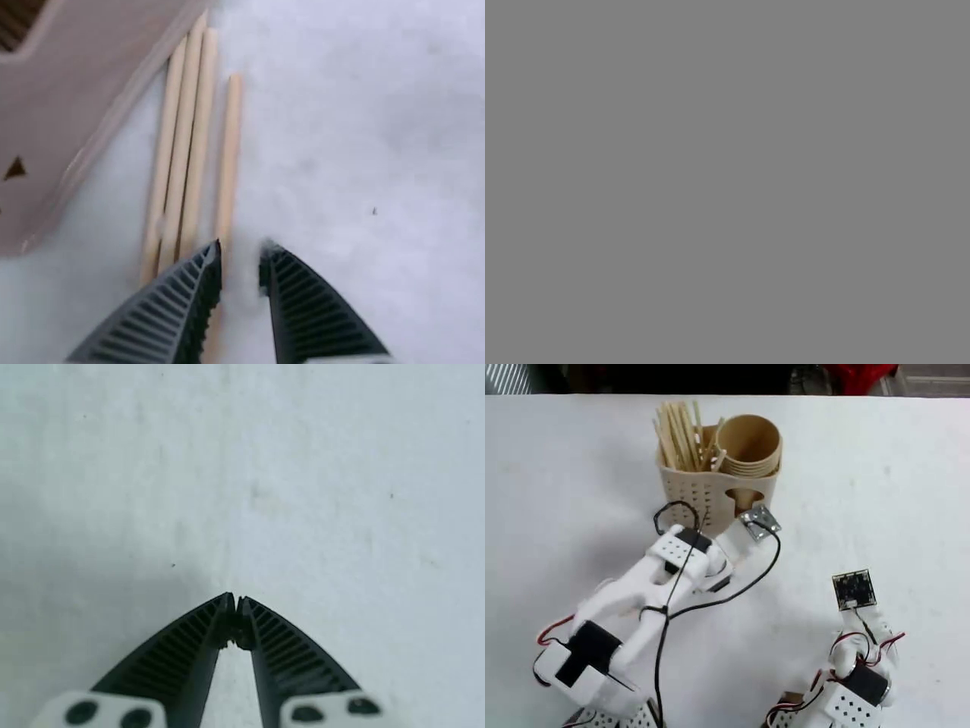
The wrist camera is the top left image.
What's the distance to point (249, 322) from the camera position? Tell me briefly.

Somewhere near 5.8in.

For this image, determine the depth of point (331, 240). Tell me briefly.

Around 5.4in.

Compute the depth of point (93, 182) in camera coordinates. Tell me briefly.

Close to 5.8in.

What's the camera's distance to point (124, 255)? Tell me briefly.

It's about 5.9in away.

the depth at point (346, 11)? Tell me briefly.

It's about 4.9in away.

